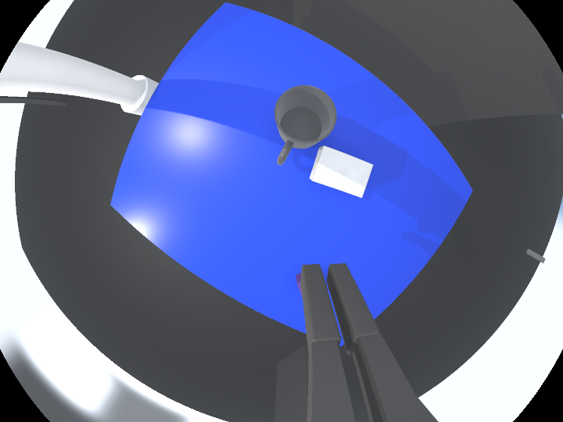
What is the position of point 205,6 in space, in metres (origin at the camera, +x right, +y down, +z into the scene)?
(-0.483, -1.295, 0.671)

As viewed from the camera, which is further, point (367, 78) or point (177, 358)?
point (177, 358)

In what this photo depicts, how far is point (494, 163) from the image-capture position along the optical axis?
838 mm

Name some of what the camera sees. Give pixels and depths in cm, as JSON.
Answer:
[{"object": "mug", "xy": [303, 118], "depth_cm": 31.0}, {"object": "box", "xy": [341, 171], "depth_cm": 28.9}]

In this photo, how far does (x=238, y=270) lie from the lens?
39.4cm

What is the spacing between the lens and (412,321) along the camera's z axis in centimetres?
120.2

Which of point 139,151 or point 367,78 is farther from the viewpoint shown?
point 139,151

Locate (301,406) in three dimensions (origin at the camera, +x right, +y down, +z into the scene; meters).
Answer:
(0.123, 1.205, 0.762)

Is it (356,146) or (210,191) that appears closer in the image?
(356,146)

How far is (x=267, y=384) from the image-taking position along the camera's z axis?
1.482 metres

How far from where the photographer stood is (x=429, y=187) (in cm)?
33.3

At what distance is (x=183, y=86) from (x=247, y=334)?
4.968ft

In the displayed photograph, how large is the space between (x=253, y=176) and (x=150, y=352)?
251.5 cm

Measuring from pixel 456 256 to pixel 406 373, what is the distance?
1.782 metres

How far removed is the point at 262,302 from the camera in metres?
0.415

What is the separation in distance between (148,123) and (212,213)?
0.246 meters

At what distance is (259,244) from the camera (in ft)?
1.235

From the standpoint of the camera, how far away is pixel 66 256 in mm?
1221
